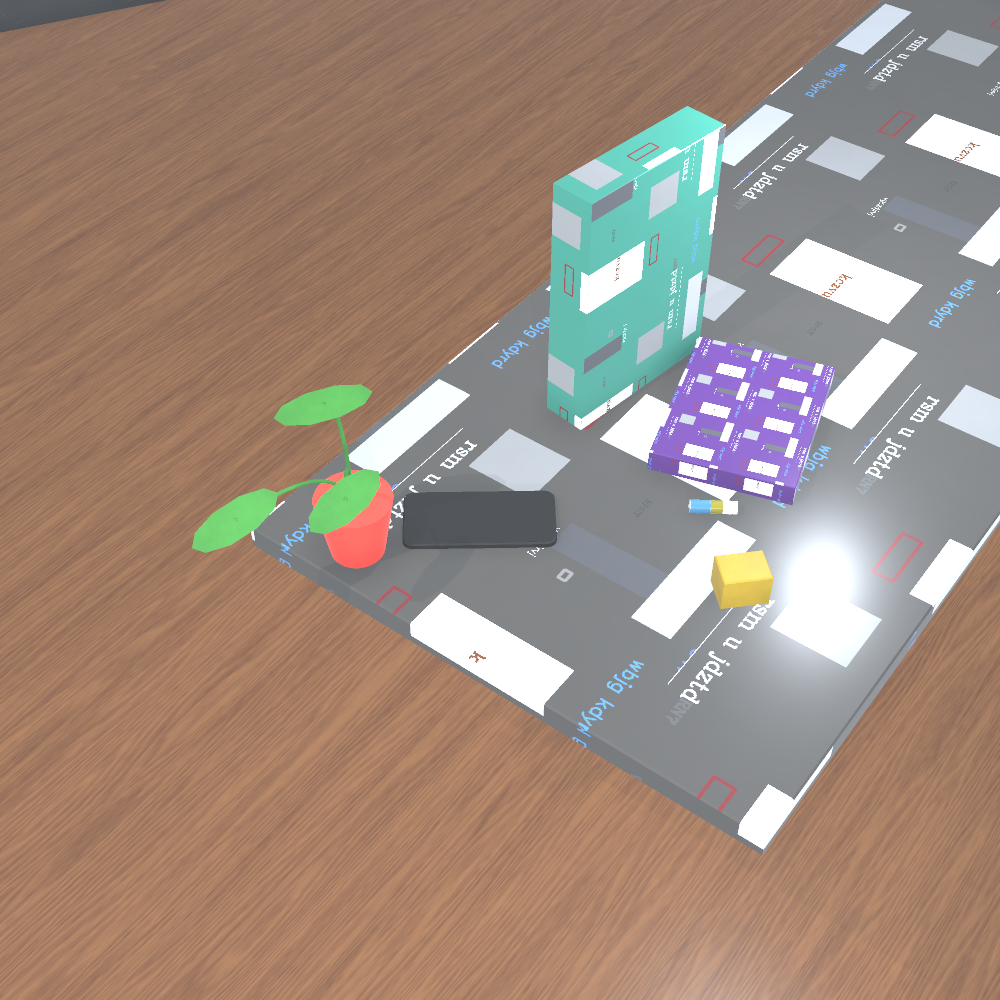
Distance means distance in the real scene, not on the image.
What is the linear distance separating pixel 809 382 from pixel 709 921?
0.815 m

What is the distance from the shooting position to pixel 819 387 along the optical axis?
1.656 metres

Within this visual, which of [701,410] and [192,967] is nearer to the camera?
[701,410]

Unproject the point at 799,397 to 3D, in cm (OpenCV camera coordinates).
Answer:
(33.2, -11.4, 164.4)

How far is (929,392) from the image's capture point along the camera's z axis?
168.9 centimetres

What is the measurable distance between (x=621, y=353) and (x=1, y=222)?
2.042 meters

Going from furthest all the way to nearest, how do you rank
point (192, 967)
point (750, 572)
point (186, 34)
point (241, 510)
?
point (186, 34), point (192, 967), point (750, 572), point (241, 510)

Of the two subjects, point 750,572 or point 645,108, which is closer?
point 750,572

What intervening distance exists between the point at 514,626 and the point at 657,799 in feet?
2.728

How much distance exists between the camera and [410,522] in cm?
153.7

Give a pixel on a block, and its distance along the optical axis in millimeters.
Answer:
(741, 579), 1440 millimeters

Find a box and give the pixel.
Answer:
(630, 263)

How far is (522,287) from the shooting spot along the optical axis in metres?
3.044

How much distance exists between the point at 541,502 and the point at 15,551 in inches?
51.68

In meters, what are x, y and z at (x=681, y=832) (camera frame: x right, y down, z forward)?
(0.263, 0.482, 2.148)

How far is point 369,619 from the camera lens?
7.966 ft

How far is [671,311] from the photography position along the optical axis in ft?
5.421

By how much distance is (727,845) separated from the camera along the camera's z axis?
6.997ft

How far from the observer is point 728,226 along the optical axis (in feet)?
6.282
